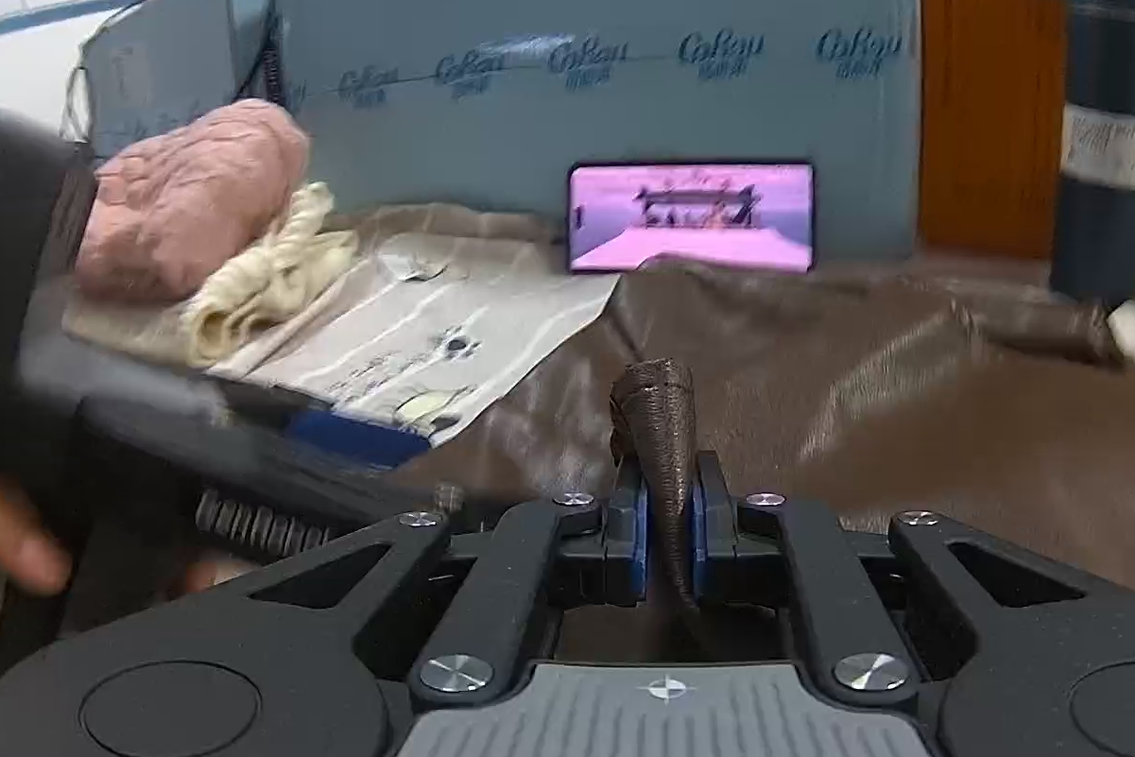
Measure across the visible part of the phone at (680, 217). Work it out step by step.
True size ≈ 15.4 cm
Edges: (568, 217), (813, 217)
Apparent size = 813 - 568 = 245 px
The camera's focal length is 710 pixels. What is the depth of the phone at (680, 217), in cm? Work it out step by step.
Depth = focal length * true size / apparent size = 710 * 15.4 / 245 = 44.6 cm
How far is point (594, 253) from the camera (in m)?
0.445
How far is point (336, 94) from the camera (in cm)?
47.0
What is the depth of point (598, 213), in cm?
44.5
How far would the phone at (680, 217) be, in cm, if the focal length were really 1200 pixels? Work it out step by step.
Depth = focal length * true size / apparent size = 1200 * 15.4 / 245 = 75.4 cm
